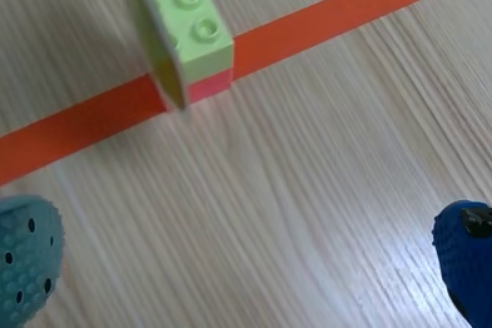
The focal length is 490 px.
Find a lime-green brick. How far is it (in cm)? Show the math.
Position in the image: (202, 38)
Endpoints: (172, 39), (222, 20)
Apparent size = √((222 − 172)² + (39 − 20)²) = 53 px
Actual size ≈ 2.0 cm
Depth = focal length × actual size ÷ apparent size = 490 × 2.0 ÷ 53 = 18.5 cm
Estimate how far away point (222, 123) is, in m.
0.224
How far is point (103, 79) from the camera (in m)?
0.220
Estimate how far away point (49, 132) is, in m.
0.212
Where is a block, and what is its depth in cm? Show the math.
Position in the image: (213, 85)
Endpoints: (188, 95), (231, 78)
Apparent size = √((231 − 188)² + (95 − 78)²) = 46 px
Actual size ≈ 2.1 cm
Depth = focal length × actual size ÷ apparent size = 490 × 2.1 ÷ 46 = 22.4 cm
